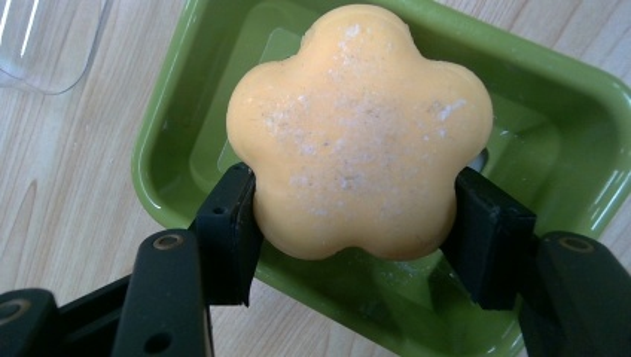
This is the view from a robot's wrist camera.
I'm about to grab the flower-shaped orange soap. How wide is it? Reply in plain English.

The flower-shaped orange soap: about 5.4 centimeters.

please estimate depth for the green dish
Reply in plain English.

The green dish sits about 9.4 centimeters away.

